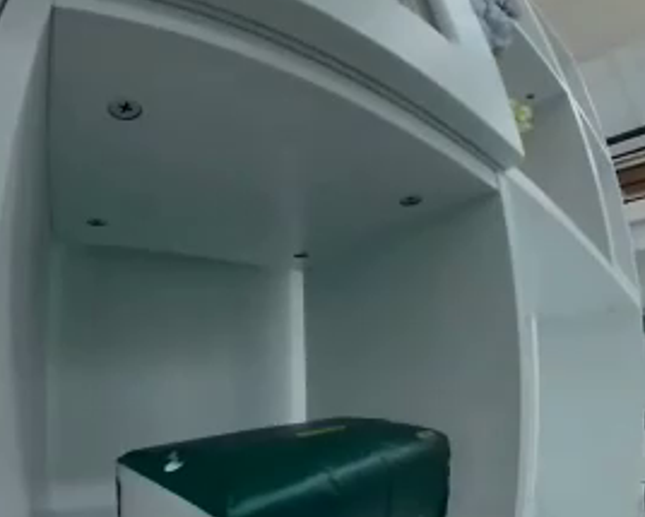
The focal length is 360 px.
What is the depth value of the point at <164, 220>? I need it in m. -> Approx. 0.265 m.
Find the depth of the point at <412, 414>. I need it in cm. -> Approx. 26.0 cm.
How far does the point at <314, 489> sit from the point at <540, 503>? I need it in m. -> Approx. 0.895 m.
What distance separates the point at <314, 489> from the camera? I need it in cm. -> Approx. 9.8 cm.
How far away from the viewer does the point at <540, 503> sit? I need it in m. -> Approx. 0.672 m.
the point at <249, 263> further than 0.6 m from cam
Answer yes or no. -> No.
